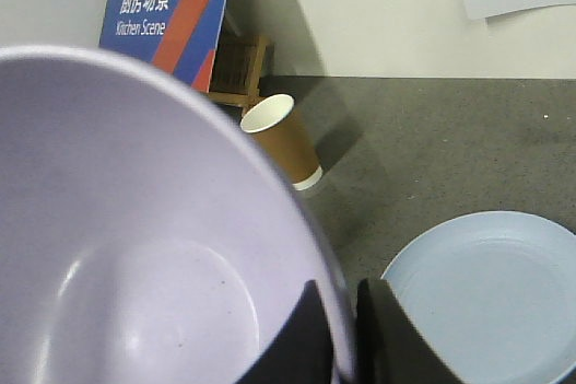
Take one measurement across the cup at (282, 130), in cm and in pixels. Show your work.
Physical size ≈ 14.4 cm
Endpoints: (258, 104), (322, 173)
Size in pixels = √((322 − 258)² + (173 − 104)²) = 94 px
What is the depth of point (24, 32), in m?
1.199
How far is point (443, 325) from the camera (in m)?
0.538
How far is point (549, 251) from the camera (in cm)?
54.2
